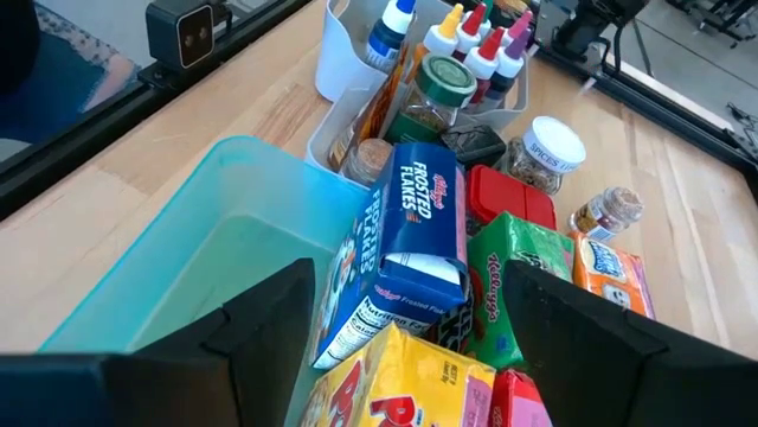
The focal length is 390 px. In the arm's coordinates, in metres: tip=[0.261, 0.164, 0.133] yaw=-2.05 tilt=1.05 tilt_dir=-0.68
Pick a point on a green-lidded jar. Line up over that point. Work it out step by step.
Green-lidded jar: pixel (443, 87)
Going straight down, the gripper lands at: (345, 356)
Gap right in the image ≈ 0.051 m
Gap up in the image ≈ 0.174 m
Image right, in the arm's axes = (cos(yaw), sin(yaw)) = (cos(-2.05), sin(-2.05)) = (-0.461, -0.887)
Image up, in the arm's axes = (-sin(yaw), cos(yaw)) = (0.887, -0.461)
Move = gap right × image right + gap up × image up = 0.051 × (-0.461, -0.887) + 0.174 × (0.887, -0.461) = (0.131, -0.125) m
New position = tip + move = (0.261, 0.164) + (0.131, -0.125) = (0.392, 0.039) m
Distance to move = √(0.131² + (-0.125)²) = 0.181 m
Lined up already (within 0.02 m)? 0.181 ≥ 0.02, so no
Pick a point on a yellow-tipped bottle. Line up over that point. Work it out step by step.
Yellow-tipped bottle: pixel (441, 40)
Going straight down, the gripper lands at: (345, 356)
Gap right in the image ≈ 0.062 m
Gap up in the image ≈ 0.255 m
Image right, in the arm's axes = (cos(yaw), sin(yaw)) = (cos(-2.05), sin(-2.05)) = (-0.461, -0.887)
Image up, in the arm's axes = (-sin(yaw), cos(yaw)) = (0.887, -0.461)
Move = gap right × image right + gap up × image up = 0.062 × (-0.461, -0.887) + 0.255 × (0.887, -0.461) = (0.198, -0.173) m
New position = tip + move = (0.261, 0.164) + (0.198, -0.173) = (0.459, -0.009) m
Distance to move = √(0.198² + (-0.173)²) = 0.263 m
Lined up already (within 0.02 m)? 0.263 ≥ 0.02, so no
